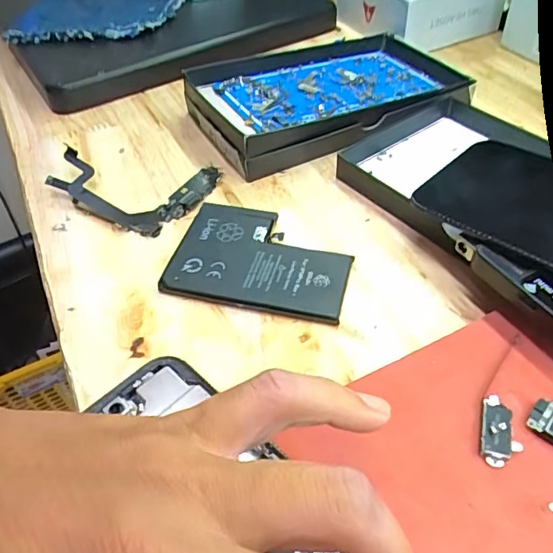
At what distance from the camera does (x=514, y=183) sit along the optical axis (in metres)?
0.239

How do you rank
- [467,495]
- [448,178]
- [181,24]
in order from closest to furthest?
[467,495], [448,178], [181,24]

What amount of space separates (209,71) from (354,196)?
138mm

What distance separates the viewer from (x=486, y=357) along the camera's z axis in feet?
0.690

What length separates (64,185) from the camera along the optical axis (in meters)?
0.303

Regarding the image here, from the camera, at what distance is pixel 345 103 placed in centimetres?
32.9

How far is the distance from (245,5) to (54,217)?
263 mm

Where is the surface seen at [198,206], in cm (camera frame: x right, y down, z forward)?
(-4.5, -4.0, 29.4)

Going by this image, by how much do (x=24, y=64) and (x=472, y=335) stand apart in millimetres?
416

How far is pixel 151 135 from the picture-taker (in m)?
0.349

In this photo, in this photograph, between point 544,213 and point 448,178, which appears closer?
point 544,213

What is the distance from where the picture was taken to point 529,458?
0.597 ft

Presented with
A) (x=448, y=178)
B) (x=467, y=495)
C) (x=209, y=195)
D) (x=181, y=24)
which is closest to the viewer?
(x=467, y=495)

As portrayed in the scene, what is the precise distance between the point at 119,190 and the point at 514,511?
0.867 ft

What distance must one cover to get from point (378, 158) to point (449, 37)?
15.8cm

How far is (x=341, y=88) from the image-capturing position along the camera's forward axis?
34.2 cm

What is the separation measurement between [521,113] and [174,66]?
247 millimetres

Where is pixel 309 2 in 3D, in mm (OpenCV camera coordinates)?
(28, -228, 428)

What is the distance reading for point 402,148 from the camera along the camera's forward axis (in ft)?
1.044

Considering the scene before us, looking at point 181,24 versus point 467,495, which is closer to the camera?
point 467,495

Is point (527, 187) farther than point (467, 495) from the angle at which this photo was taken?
Yes

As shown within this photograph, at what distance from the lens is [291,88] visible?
0.343 metres

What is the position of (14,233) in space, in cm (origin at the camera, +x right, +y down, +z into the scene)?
(-43.4, -7.1, 85.2)
